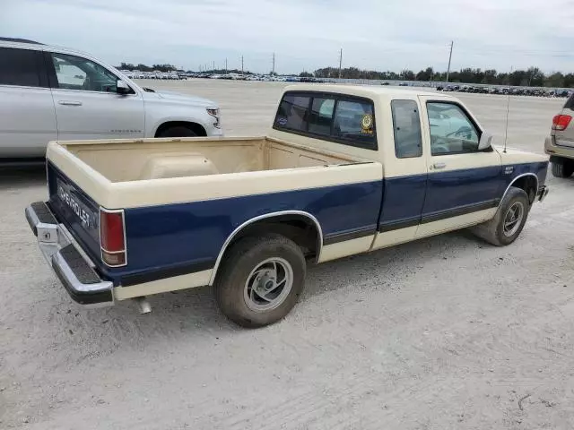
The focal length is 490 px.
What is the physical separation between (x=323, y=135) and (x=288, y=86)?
90cm

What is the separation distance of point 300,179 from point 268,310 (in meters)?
1.00

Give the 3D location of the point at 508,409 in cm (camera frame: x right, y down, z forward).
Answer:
(132, 116, 288)

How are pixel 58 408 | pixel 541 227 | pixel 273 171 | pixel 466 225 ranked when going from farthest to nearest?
pixel 541 227
pixel 466 225
pixel 273 171
pixel 58 408

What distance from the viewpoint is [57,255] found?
320 cm

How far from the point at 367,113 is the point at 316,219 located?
3.75 ft

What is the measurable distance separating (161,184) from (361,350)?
5.85 feet

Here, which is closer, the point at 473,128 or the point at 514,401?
the point at 514,401

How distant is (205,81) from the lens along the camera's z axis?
2837 inches

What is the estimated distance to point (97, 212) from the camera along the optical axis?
286cm

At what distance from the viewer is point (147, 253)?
9.50 feet

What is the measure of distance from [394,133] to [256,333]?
78.0 inches

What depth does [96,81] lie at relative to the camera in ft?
23.6

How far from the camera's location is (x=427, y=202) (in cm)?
440

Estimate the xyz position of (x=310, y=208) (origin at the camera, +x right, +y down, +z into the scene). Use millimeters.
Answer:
(174, -49, 3553)

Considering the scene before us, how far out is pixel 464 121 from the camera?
4.85 meters

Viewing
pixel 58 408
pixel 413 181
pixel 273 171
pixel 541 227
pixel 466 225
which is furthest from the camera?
pixel 541 227

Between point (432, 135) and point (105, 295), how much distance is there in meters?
3.08

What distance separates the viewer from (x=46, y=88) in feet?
22.3

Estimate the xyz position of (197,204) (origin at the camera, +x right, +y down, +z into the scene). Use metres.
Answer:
(-0.55, -0.06, 2.99)

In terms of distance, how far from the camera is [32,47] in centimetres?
666

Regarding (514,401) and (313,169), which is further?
(313,169)
